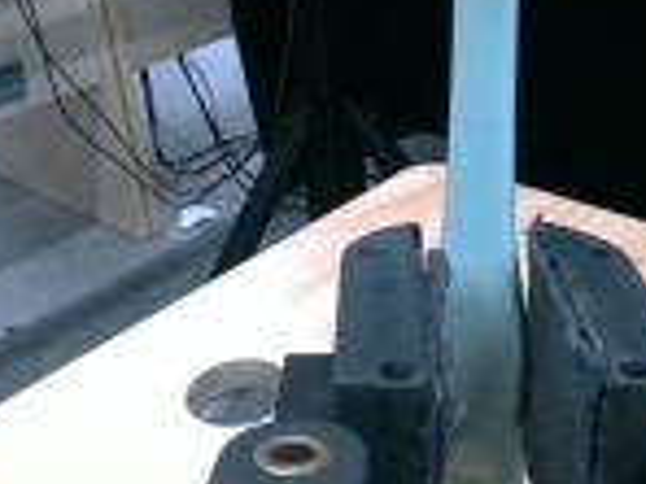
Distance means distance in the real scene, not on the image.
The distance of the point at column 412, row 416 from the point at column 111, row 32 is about 158.5 cm.
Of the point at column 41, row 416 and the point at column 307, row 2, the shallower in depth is the point at column 41, row 416.
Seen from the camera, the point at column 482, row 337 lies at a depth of 10.4 cm.
